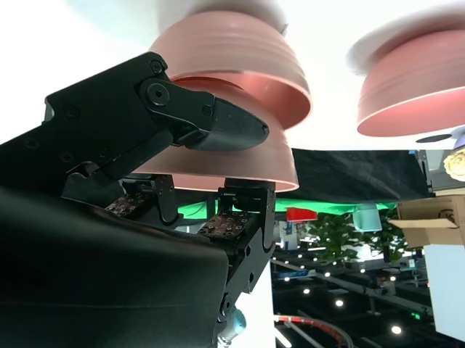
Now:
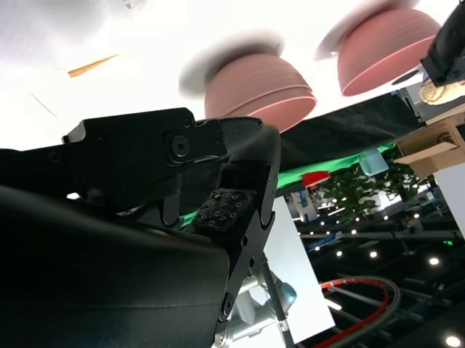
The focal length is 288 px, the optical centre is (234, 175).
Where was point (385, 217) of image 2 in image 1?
[362, 270]
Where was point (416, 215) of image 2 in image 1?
[393, 278]
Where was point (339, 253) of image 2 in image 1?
[306, 291]
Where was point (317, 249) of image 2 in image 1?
[286, 279]
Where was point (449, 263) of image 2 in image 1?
[410, 336]
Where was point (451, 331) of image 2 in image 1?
out of view
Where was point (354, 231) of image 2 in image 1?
[327, 274]
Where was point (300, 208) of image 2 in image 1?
[283, 234]
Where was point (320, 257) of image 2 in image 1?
[286, 288]
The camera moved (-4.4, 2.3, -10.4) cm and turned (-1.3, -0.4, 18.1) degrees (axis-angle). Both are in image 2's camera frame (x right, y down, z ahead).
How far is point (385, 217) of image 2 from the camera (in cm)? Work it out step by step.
In image 1: (362, 270)
Lens distortion: small
Without the rotation = (362, 270) rotated by (1.3, 0.4, -18.1) degrees = (386, 219)
Parallax in y = 219 - 217 = 2 px, too small to triangulate
Depth by eye ≈ 549.9 cm
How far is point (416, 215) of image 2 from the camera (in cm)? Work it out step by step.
In image 1: (393, 278)
Lens distortion: small
Without the rotation = (393, 278) rotated by (1.3, 0.4, -18.1) degrees = (418, 217)
Parallax in x = 418 - 416 = 2 px, too small to triangulate
Depth by eye ≈ 513.2 cm
